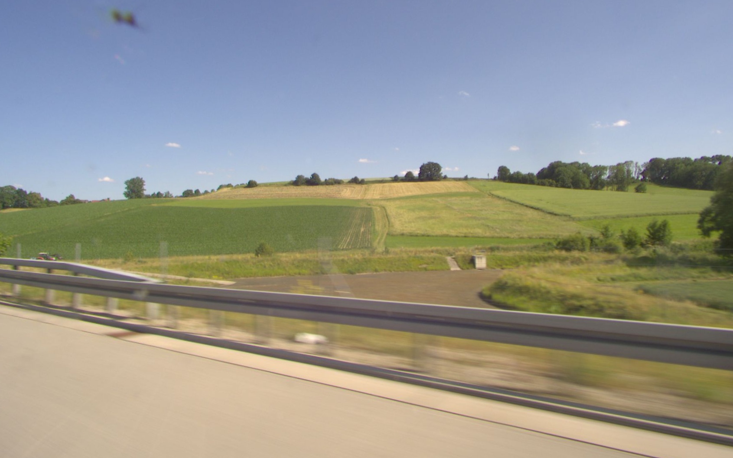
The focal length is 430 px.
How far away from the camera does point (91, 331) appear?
6556mm

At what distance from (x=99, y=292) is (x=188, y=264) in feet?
246

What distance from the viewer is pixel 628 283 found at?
53.1 metres

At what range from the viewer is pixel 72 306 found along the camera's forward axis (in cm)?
868

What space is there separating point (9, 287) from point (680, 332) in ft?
104

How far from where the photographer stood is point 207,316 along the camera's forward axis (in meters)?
6.92

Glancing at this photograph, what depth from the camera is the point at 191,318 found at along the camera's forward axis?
295 inches

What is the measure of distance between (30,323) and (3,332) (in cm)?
69

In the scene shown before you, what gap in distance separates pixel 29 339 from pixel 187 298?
2309 millimetres

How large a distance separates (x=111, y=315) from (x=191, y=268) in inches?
2914

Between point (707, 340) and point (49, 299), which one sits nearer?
point (49, 299)

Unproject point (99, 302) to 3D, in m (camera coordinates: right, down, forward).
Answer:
(-5.77, 1.53, 9.03)

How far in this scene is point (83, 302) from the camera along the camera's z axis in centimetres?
910

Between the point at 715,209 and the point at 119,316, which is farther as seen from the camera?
the point at 715,209

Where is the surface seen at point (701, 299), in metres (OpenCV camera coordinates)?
(30.54, 6.22, 39.77)

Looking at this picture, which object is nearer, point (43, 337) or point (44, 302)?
point (43, 337)

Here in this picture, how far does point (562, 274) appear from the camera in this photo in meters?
56.9

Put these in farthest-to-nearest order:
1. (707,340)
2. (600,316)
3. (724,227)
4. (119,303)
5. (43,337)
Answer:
(724,227), (600,316), (707,340), (119,303), (43,337)

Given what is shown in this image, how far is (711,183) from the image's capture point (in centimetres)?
6316

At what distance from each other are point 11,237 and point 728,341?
4503cm

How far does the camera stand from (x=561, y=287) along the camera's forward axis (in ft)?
138

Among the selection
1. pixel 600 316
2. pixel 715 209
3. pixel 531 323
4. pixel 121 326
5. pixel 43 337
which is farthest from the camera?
pixel 715 209

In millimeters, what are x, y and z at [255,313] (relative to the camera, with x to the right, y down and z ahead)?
(-1468, 1076, 5571)
